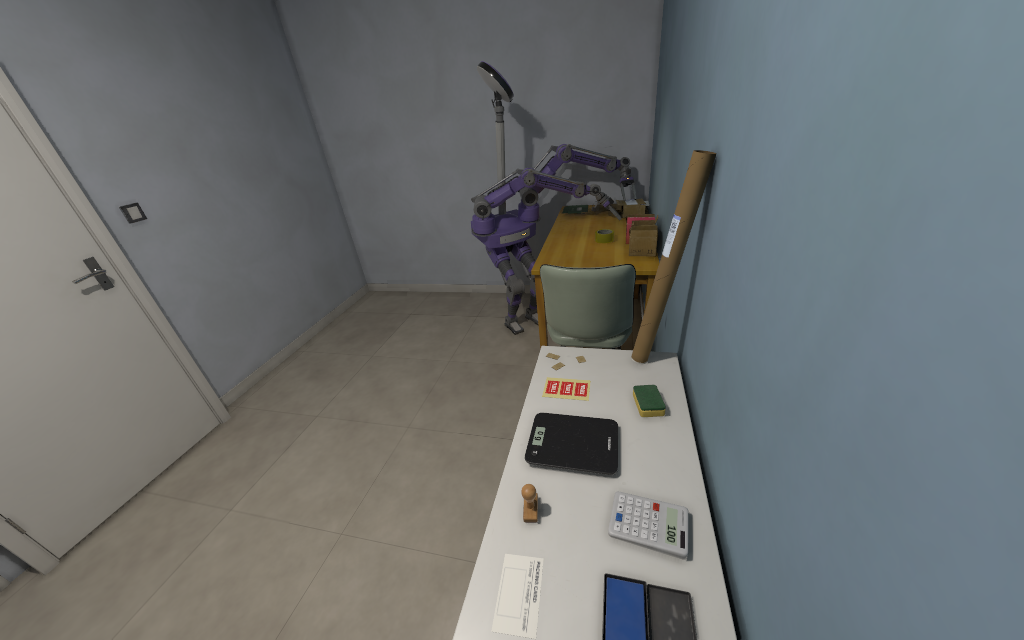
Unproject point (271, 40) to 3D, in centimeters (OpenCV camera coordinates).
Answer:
(-166.6, -193.6, 260.7)

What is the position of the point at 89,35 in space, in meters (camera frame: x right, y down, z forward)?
(-1.926, -1.297, 1.716)

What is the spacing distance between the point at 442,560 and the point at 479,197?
1941 millimetres

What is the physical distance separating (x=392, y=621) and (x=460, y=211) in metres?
2.635

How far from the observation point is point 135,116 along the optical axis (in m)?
1.889

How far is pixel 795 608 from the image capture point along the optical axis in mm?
445

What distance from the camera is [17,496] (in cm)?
148.2

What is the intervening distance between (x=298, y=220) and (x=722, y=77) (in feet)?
9.637

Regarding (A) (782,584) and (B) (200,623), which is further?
(B) (200,623)

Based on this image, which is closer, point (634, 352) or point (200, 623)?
point (634, 352)

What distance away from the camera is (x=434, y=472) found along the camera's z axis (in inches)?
70.51

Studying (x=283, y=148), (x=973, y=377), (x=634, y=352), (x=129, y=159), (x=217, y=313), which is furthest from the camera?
(x=283, y=148)

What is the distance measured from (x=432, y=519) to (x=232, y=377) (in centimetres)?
174.7

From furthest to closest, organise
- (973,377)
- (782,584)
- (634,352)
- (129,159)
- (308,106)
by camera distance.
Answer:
1. (308,106)
2. (129,159)
3. (634,352)
4. (782,584)
5. (973,377)

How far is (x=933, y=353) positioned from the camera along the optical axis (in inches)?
10.51

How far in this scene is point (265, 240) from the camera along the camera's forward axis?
261.5cm

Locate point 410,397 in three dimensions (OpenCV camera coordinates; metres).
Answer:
(-0.615, 0.469, 2.279)

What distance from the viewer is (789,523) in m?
0.467

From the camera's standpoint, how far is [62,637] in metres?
1.347

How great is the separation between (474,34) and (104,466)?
309.2 centimetres

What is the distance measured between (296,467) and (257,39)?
275.1 centimetres

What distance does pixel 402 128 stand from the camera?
9.373 feet
